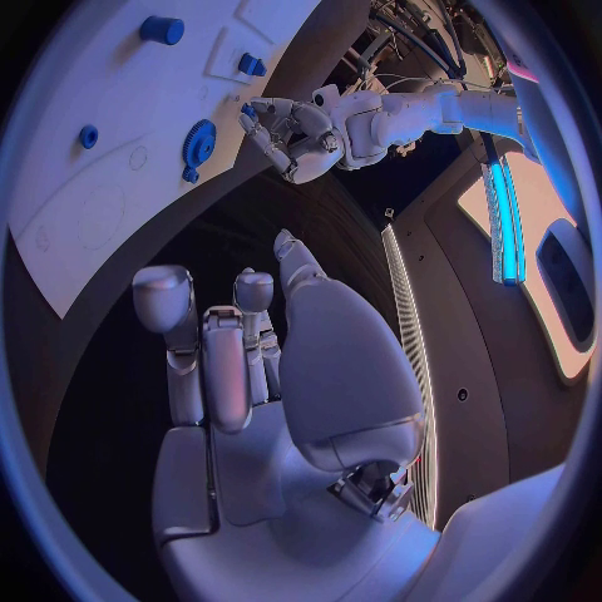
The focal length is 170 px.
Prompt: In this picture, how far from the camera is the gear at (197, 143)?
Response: Roughly 16.9 cm from the viewpoint.

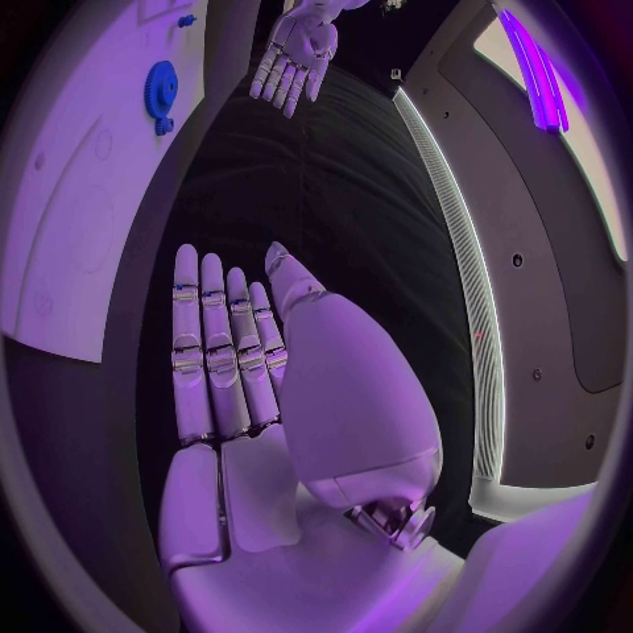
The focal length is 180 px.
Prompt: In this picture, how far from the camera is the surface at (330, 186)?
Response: Roughly 74.9 cm from the viewpoint.

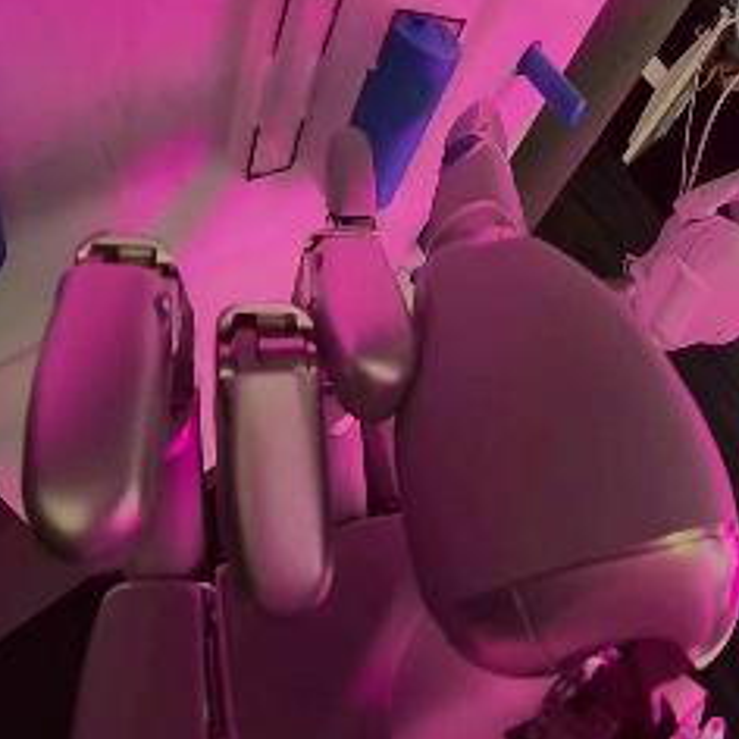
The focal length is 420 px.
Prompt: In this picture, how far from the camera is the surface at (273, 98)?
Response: Roughly 11.1 cm from the viewpoint.

